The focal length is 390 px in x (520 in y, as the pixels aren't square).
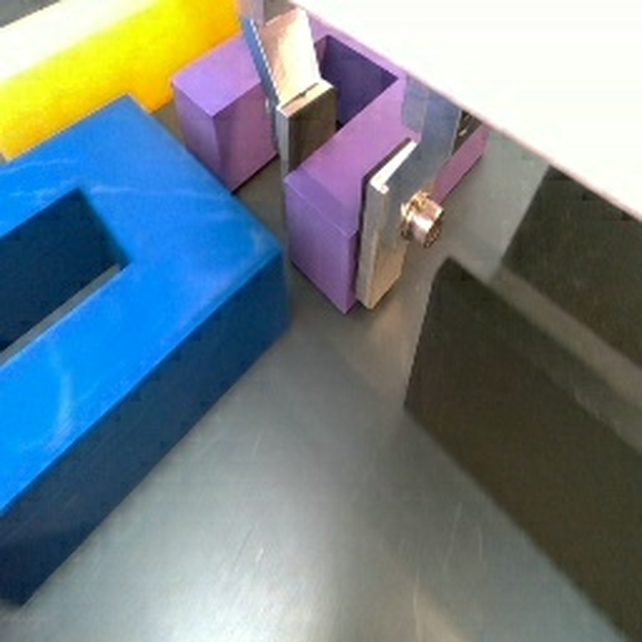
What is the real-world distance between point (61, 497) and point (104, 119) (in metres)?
0.112

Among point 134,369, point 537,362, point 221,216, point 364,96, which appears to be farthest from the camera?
point 364,96

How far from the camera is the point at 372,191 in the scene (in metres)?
0.123

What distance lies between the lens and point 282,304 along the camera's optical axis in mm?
134

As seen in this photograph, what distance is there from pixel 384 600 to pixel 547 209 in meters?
0.110

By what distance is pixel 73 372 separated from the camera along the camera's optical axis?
102 mm

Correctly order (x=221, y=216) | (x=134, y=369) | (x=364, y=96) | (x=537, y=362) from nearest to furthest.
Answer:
(x=537, y=362), (x=134, y=369), (x=221, y=216), (x=364, y=96)

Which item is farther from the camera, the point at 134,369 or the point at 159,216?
the point at 159,216

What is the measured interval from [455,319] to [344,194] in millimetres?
64

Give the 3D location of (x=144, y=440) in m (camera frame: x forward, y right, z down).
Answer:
(0.113, -0.049, 0.025)

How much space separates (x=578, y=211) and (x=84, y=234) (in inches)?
6.93

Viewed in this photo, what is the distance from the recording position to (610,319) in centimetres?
12.7

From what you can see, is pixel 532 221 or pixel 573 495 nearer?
pixel 573 495

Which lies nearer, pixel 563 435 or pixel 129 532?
pixel 563 435

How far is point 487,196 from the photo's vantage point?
0.567ft

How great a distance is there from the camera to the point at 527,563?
0.106 metres

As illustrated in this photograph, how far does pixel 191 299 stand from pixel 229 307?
0.035 feet

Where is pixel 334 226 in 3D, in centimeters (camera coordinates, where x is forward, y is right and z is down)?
(13.9, 0.8, -2.6)

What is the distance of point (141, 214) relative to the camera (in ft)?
0.424

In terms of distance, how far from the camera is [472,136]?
0.170 m

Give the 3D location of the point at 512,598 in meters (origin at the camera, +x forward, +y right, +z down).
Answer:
(0.103, 0.053, 0.054)

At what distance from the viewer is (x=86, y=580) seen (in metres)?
0.108

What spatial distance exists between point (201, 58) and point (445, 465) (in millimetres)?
173
